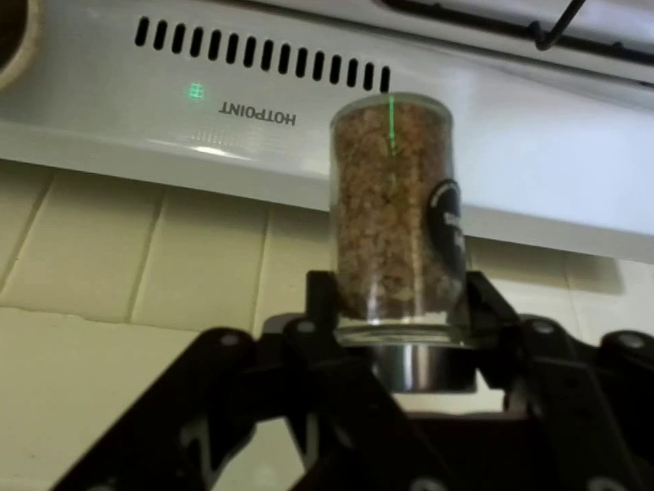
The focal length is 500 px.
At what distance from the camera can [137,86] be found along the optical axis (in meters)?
0.29

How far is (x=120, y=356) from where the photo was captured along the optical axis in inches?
11.45

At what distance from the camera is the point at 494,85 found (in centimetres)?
33.8

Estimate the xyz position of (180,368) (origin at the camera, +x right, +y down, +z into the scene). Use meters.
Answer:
(-0.031, 0.026, 0.105)

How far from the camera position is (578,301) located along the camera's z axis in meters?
0.40

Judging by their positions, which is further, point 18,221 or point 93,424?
point 18,221

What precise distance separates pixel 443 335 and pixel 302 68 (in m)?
0.22

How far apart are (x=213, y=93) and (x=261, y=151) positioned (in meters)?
0.04

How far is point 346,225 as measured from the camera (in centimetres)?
15.6

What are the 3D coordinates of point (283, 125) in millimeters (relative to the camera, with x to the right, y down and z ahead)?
(-27, -72, 299)

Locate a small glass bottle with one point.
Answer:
[396,211]

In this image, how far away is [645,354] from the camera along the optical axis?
11.6 cm

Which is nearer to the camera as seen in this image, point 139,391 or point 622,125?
point 139,391

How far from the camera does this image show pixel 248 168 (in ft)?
0.96

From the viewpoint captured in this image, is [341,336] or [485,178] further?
[485,178]

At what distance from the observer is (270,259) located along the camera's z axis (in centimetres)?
36.9

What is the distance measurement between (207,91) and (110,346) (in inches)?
6.40

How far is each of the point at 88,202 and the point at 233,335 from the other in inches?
11.55
